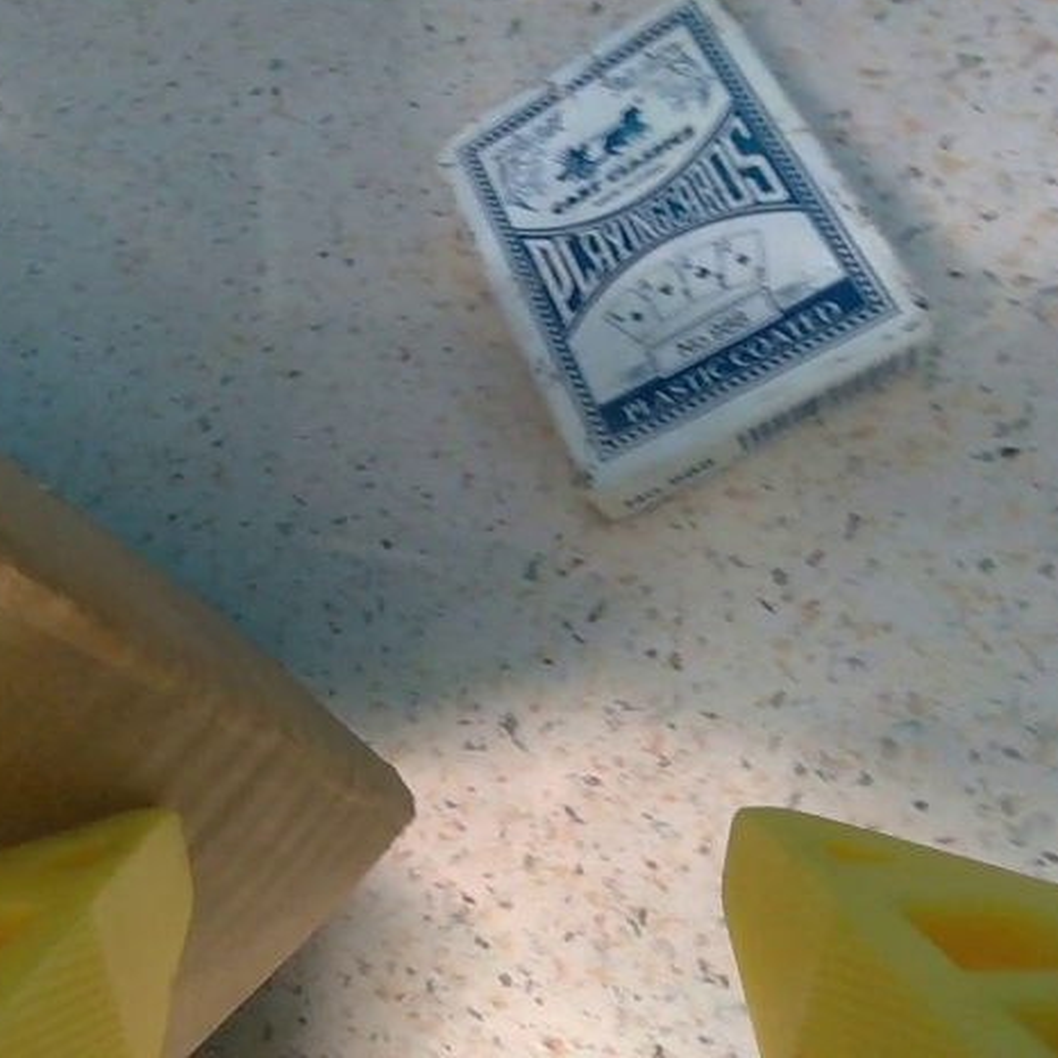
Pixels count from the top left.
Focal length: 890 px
> Can you estimate how wide the box near (x=698, y=287) actually is? A rough figure will do.
Measured across, the box near (x=698, y=287) comes to 6 cm.
> The box near (x=698, y=287) — depth? A rough figure will do.
Relative to the camera, the box near (x=698, y=287) sits at a depth of 16 cm.
